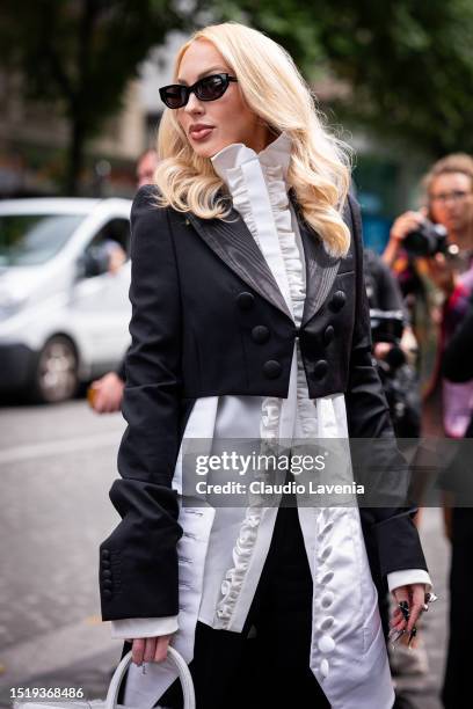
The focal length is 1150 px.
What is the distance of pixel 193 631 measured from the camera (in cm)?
209

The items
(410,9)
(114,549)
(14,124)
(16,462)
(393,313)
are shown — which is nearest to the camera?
(114,549)

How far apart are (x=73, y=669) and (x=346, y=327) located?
2582 mm

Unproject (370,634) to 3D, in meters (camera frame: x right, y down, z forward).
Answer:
(0.25, 0.53, 2.16)

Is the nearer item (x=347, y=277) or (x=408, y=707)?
(x=347, y=277)

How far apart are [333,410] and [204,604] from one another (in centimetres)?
44

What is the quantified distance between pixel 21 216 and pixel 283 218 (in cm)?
1065

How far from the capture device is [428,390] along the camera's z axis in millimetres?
4328

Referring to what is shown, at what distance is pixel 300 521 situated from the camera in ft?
7.10

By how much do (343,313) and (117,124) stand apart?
1106 inches

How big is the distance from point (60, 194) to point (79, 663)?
643 inches

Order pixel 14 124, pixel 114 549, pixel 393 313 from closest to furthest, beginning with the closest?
pixel 114 549 → pixel 393 313 → pixel 14 124

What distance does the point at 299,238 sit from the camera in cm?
232

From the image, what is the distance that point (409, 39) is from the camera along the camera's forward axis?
19812 millimetres

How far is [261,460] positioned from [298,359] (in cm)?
21

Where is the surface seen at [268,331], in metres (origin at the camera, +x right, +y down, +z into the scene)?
(0.06, -0.04, 2.15)

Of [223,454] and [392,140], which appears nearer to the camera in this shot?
[223,454]

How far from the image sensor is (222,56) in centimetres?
225

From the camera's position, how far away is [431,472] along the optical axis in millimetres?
3412

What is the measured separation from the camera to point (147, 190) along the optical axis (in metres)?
2.25

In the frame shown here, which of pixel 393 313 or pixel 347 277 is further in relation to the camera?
pixel 393 313

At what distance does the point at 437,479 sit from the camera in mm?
3533

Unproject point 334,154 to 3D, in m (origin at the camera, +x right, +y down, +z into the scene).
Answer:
(0.20, -0.42, 2.40)
